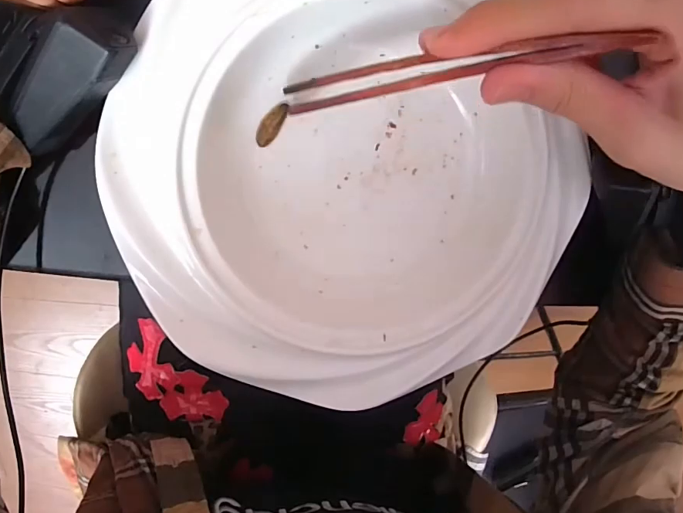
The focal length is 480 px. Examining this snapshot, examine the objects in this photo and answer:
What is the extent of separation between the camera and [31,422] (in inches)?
38.41

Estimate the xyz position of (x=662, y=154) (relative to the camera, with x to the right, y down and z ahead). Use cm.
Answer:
(11.4, -3.3, 13.6)

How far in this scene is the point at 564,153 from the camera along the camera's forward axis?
20.5 cm

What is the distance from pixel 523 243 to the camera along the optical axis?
0.214 m

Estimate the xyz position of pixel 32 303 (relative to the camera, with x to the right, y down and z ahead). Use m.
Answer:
(-0.704, 0.115, 0.924)

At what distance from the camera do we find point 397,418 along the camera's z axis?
40.8cm

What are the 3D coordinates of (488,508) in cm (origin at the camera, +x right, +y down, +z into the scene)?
(9.4, 14.9, 24.7)

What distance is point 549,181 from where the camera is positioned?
0.207m

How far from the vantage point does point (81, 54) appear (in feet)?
0.422

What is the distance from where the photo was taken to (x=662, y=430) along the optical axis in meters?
0.266

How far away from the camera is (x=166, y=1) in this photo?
0.147 m

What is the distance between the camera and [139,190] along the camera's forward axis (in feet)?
0.551
